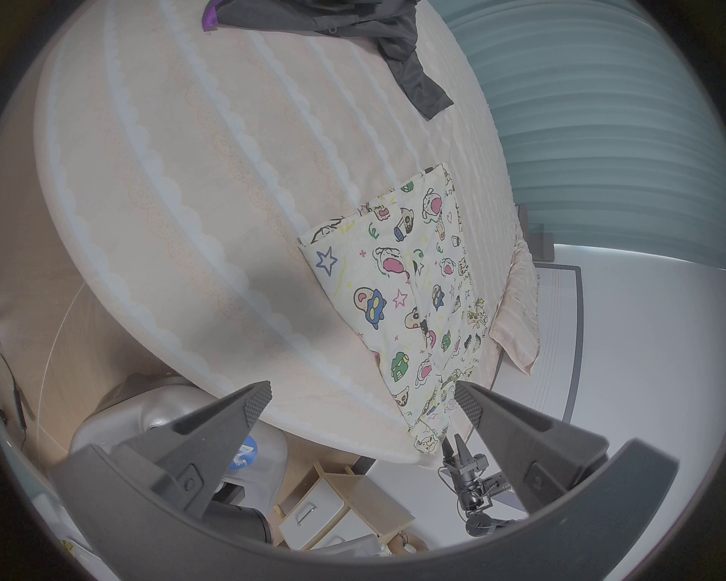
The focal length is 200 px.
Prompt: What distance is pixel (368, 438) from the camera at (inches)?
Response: About 11.0 inches

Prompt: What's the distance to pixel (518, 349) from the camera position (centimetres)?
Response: About 73.7 centimetres

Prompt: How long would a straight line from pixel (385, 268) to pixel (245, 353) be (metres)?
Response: About 0.179 metres

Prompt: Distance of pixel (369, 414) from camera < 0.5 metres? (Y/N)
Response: Y

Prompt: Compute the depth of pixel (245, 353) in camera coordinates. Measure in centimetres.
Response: About 15.2 centimetres

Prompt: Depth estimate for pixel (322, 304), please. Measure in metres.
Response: About 0.199 metres

